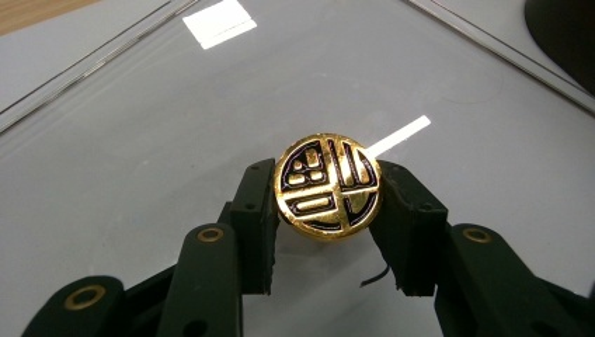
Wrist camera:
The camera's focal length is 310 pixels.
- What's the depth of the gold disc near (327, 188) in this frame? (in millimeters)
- 80 mm
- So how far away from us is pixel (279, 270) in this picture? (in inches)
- 4.7 in
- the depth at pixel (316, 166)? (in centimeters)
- 8.3 cm
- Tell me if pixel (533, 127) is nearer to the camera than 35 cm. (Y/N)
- Y
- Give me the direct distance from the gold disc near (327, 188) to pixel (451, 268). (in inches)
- 1.3 in
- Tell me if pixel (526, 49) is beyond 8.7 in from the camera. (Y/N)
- N
